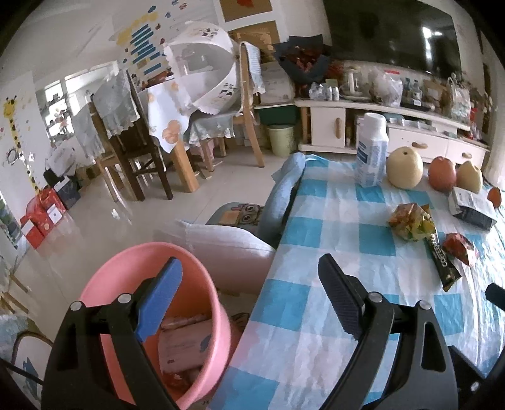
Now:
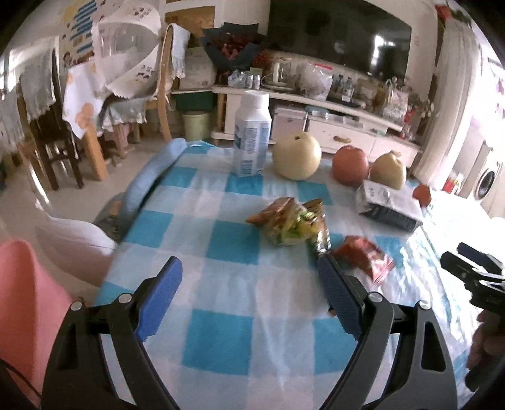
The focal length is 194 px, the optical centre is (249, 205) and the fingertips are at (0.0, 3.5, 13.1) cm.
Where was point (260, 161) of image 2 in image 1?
[380, 173]
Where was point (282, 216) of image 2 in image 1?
[410, 218]
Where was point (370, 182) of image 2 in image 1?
[458, 188]
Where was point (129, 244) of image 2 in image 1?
[289, 246]
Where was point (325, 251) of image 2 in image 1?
[437, 245]
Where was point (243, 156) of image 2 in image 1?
[368, 170]
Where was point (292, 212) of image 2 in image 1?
[418, 214]
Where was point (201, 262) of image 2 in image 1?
[357, 256]
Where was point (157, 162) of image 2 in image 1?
[291, 175]
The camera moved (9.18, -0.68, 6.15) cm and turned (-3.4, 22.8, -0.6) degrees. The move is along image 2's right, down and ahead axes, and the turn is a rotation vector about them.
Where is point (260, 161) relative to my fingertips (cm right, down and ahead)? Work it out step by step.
In image 1: (380, 173)
Lens distortion: too large to triangulate
Estimated depth ~ 29.8 cm
Right of the camera ~ 1.7 cm
Down from the camera ~ -7.1 cm
From the fingertips = (right, down, depth) - fingertips = (1.7, -7.1, 29.8) - (0.0, 3.5, 13.1) = (1.7, -10.6, 16.7) cm
Between the fingers? no
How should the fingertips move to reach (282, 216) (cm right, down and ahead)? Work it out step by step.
In image 1: (410, 218)
Lens distortion: too large to triangulate
Estimated depth ~ 20.0 cm
Right of the camera = (x - centre x) * depth / focal length = (282 - 249) * 20.0 / 194 = 3.4 cm
Down from the camera = (y - centre y) * depth / focal length = (216 - 205) * 20.0 / 194 = 1.1 cm
From the fingertips = (right, down, depth) - fingertips = (3.4, 1.1, 20.0) - (0.0, 3.5, 13.1) = (3.4, -2.4, 6.9) cm
Between the fingers? no
